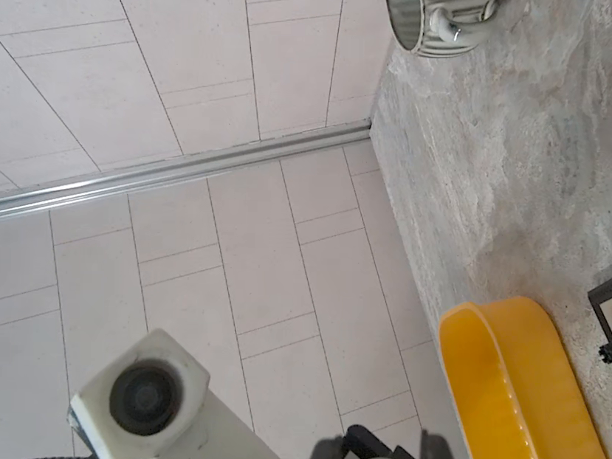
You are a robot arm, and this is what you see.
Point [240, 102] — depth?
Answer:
78.8 cm
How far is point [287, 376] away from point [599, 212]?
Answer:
60.4 cm
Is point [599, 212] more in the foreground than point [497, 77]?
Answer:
Yes
